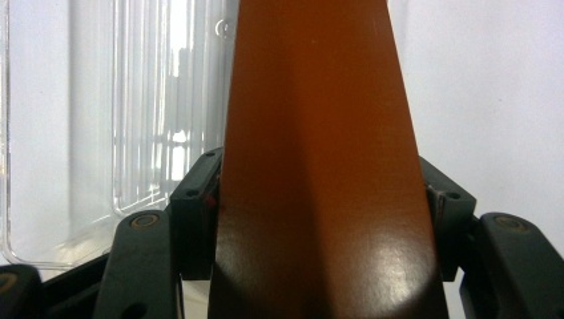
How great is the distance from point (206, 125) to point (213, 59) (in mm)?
45

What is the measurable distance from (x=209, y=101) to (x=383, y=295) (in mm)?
165

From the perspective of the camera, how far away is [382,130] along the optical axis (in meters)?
0.083

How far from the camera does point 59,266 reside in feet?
0.686

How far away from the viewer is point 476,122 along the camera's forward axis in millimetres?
191

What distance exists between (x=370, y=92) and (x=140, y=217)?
0.241 feet

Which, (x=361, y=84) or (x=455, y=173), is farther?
(x=455, y=173)

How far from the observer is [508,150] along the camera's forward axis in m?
0.192

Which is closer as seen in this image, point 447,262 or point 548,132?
point 447,262

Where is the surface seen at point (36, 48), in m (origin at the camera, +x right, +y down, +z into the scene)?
(-0.170, -0.077, 0.198)

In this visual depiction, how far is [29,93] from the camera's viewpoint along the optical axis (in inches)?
7.89

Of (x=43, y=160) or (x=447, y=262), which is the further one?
(x=43, y=160)

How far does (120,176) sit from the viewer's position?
203 millimetres

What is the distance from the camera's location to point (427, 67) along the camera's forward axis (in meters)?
0.190

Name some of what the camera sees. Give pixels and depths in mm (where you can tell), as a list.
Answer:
- packet (319,120)
- bin (142,100): 198 mm

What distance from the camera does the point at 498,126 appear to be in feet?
0.626

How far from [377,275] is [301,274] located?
0.059ft

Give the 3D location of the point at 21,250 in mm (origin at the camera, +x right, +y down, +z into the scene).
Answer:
(-190, 66, 209)
